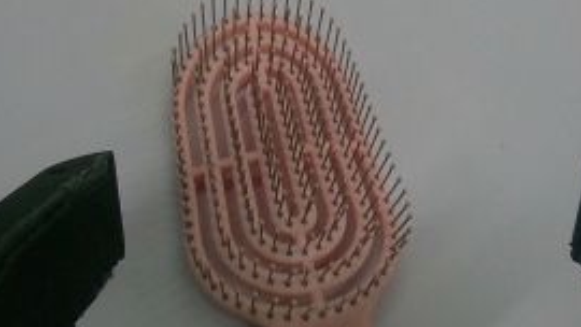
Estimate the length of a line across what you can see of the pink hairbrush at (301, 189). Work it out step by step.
Real size ≈ 8.2 cm
Opposite edges: (181, 203), (399, 179)
Apparent size = sqrt((399 - 181)^2 + (203 - 179)^2) = 219 px
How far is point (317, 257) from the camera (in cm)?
14.9
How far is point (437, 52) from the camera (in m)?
0.21
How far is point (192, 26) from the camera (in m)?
0.21
